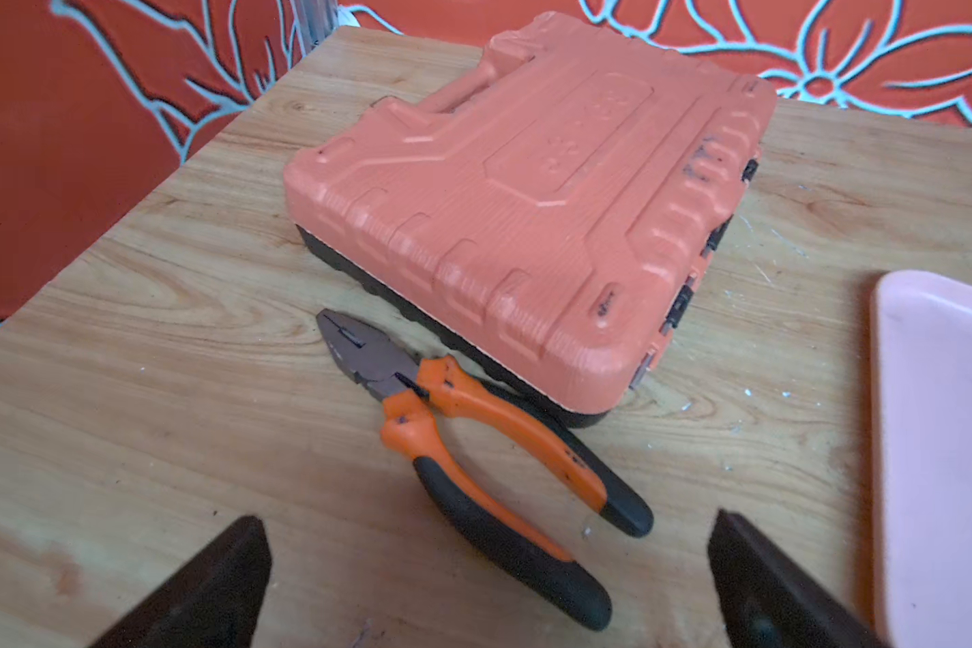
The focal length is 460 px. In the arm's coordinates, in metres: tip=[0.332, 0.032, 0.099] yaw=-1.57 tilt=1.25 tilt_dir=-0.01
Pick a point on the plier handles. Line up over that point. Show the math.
Plier handles: pixel (488, 520)
Spot straight below the gripper: (473, 625)
Offset right in the picture: about 0.004 m
Offset up in the picture: about 0.026 m
Picture right, in the arm's axes = (cos(yaw), sin(yaw)) = (cos(-1.57), sin(-1.57)) = (0.001, -1.000)
Picture up, in the arm's axes = (-sin(yaw), cos(yaw)) = (1.000, 0.001)
Move = offset right * picture right + offset up * picture up = 0.004 * (0.001, -1.000) + 0.026 * (1.000, 0.001) = (0.026, -0.004) m
Target = tip + move = (0.332, 0.032) + (0.026, -0.004) = (0.358, 0.028) m
Distance to move = sqrt(0.026^2 + (-0.004)^2) = 0.026 m
Already lined up (within 0.02 m)? 0.026 >= 0.02, so no
